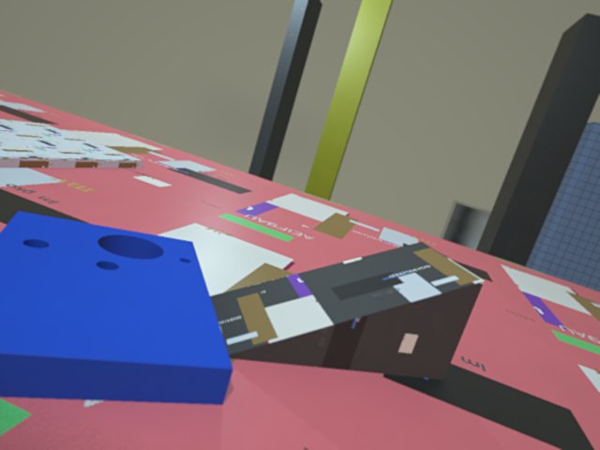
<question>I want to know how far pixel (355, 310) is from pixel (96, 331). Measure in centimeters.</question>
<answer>12 centimetres</answer>
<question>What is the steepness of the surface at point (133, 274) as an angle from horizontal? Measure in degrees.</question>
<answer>0°</answer>
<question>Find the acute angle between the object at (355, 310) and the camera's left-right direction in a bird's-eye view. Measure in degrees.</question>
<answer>17°</answer>
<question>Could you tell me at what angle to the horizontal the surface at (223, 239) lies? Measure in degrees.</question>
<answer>0°</answer>
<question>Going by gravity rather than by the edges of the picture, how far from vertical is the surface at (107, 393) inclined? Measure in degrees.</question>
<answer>0°</answer>
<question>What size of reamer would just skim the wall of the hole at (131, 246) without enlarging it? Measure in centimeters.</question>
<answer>4 centimetres</answer>
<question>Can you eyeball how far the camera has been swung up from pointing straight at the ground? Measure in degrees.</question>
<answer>78°</answer>
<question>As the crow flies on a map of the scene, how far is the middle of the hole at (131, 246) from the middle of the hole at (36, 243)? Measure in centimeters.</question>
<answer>5 centimetres</answer>
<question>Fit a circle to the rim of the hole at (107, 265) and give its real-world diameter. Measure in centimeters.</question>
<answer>1 centimetre</answer>
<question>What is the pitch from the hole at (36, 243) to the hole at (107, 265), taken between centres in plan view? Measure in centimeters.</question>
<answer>4 centimetres</answer>
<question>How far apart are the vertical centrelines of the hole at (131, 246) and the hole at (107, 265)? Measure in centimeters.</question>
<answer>4 centimetres</answer>
